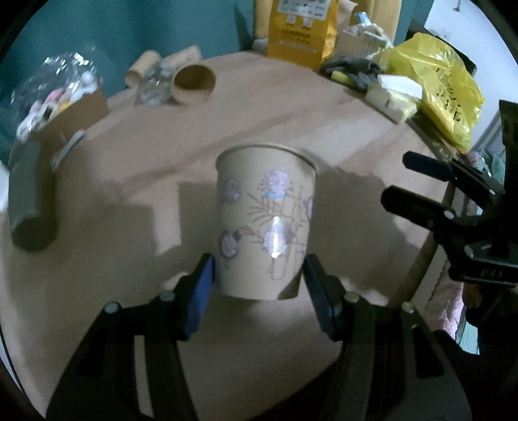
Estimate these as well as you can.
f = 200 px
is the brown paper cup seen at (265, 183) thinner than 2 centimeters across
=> No.
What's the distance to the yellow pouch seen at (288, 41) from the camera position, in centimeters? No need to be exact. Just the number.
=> 34
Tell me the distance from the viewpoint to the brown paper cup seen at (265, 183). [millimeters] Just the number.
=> 102
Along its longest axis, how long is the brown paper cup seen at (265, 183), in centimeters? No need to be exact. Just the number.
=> 8
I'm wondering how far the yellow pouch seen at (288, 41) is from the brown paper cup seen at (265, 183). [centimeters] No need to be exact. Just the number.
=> 46
